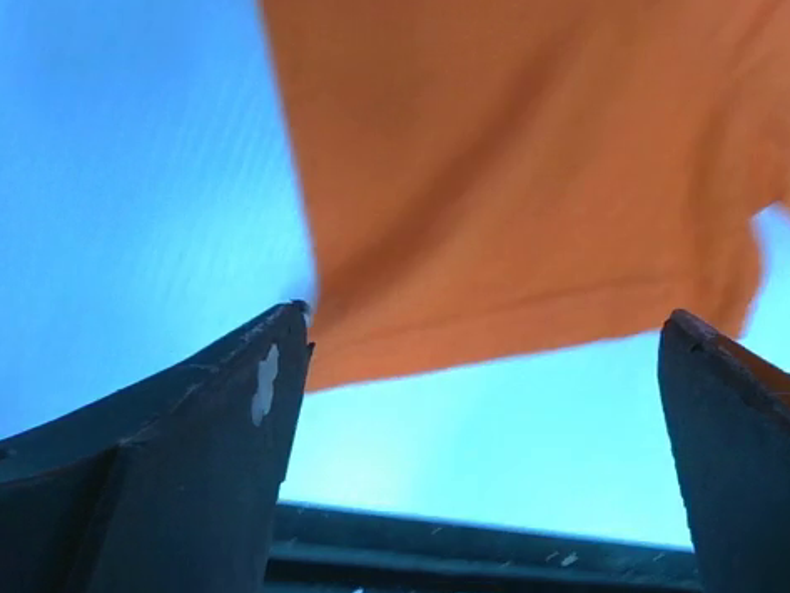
how much left or right till im lined up with the orange t-shirt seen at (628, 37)
Use centimetres. Roughly is fine. Reply in plain English.
5 centimeters to the right.
Give me the depth of the orange t-shirt. Use centimetres. Roughly is fine. Reply in plain English.
22 centimeters or so.
